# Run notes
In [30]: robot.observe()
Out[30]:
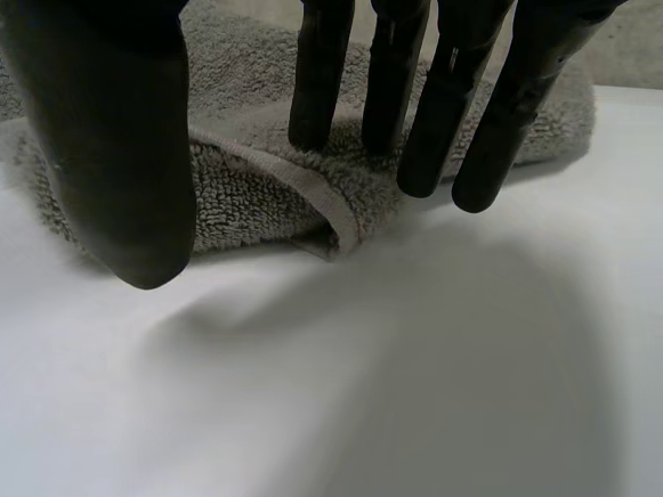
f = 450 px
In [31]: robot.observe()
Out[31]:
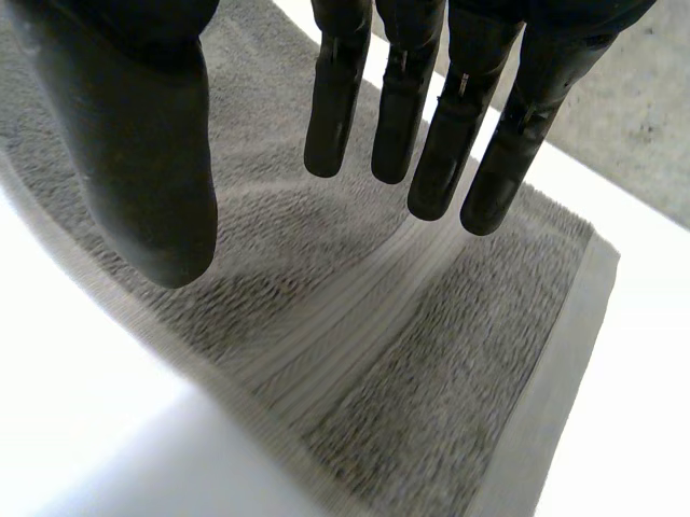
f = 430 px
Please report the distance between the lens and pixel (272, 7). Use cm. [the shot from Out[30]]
77.6

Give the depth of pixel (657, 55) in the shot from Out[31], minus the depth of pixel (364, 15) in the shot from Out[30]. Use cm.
-18.0

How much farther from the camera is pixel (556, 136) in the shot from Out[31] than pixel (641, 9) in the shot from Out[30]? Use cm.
9.5

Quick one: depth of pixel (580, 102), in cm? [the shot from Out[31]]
57.8

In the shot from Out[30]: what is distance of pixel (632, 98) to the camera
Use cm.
47.9

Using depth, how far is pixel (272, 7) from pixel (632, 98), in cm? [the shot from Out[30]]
58.1

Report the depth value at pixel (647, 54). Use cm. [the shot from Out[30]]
52.5

